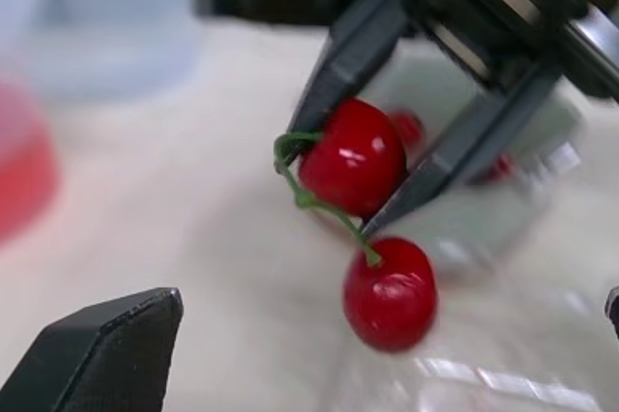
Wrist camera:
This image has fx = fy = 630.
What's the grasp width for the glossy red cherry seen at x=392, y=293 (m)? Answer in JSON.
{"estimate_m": 0.023}
